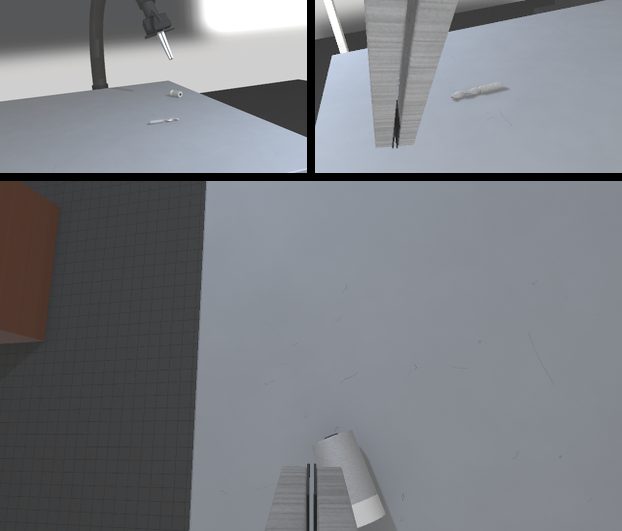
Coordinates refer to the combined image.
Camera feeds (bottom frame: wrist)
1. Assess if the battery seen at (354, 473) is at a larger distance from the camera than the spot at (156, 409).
no
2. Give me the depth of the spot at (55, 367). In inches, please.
approximately 57.8 inches
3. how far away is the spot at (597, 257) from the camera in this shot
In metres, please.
approximately 0.255 metres
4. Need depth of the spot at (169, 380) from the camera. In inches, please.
approximately 53.6 inches
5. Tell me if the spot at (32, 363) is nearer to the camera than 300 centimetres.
yes
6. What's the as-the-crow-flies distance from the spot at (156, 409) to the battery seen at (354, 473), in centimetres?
approximately 122.4 centimetres
